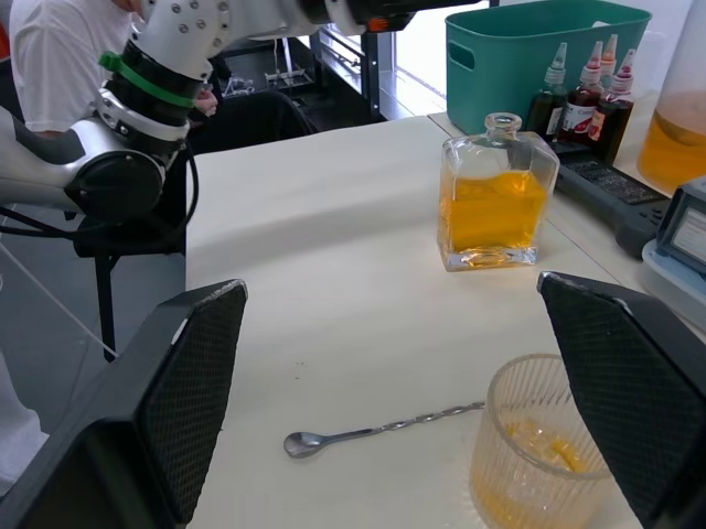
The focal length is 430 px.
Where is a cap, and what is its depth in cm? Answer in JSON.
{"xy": [555, 76], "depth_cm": 52.6}
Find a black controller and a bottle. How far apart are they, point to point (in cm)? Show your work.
Black controller: at (621, 201), depth ≈ 43.9 cm
Bottle: at (581, 101), depth ≈ 52.7 cm
Gap in the image plane ≈ 13.4 cm
Depth gap = 52.7 − 43.9 = 8.8 cm
Total distance = √(gap in the image plane² + depth gap²) = √(13.4² + 8.8²) = 16.0 cm
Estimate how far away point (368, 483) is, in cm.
27.2
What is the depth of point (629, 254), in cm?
42.9
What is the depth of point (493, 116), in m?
0.375
